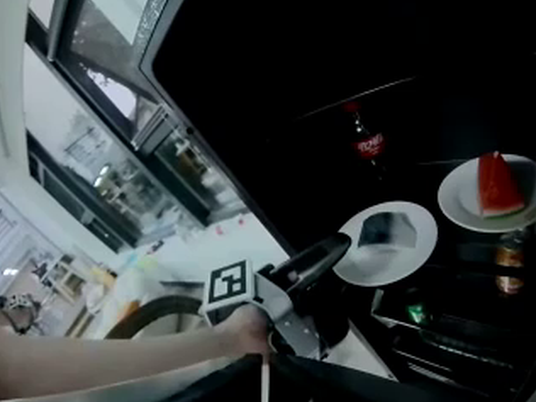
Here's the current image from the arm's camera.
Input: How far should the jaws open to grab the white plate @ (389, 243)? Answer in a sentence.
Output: I'd estimate 10.7 cm.
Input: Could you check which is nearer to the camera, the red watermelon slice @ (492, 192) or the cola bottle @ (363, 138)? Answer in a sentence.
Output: It's the red watermelon slice.
